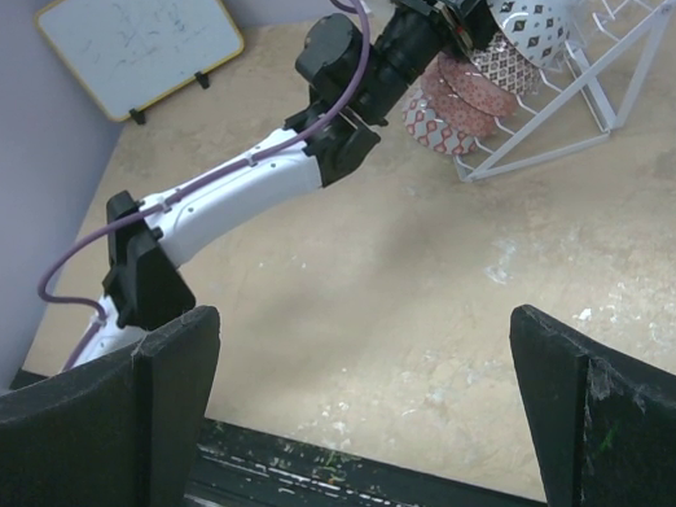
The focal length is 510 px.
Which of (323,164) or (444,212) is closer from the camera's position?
(323,164)

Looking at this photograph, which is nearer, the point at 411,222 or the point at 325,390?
the point at 325,390

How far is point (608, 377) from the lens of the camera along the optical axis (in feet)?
0.279

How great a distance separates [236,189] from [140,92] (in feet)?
1.942

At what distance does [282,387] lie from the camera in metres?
0.672

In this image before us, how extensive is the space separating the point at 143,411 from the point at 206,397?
0.124ft

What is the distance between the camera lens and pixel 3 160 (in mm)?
864

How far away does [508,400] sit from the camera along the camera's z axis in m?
0.556

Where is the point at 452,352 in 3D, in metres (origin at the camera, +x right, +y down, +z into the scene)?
(0.138, 0.118, 0.602)

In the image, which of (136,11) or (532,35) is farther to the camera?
(136,11)

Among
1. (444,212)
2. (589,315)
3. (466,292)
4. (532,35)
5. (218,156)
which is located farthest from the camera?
(218,156)

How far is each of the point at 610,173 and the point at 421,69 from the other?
284mm

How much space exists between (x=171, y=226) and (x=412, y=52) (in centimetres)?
28.7

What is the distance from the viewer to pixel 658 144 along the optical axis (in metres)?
0.599

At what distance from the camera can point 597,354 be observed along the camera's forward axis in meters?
0.097

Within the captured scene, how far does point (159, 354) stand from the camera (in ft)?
0.370

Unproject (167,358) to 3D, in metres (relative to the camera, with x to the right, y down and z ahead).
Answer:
(-0.038, 0.024, 0.117)

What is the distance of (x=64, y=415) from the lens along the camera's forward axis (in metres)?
0.080

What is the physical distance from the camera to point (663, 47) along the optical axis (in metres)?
0.646

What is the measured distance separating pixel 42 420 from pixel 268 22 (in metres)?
1.011

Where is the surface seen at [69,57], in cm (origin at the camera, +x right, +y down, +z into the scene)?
(-47.9, -34.9, 93.4)

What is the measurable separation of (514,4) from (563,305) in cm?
32.8

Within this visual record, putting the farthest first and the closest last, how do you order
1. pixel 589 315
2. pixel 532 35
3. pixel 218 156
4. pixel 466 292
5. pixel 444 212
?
pixel 218 156, pixel 444 212, pixel 466 292, pixel 589 315, pixel 532 35
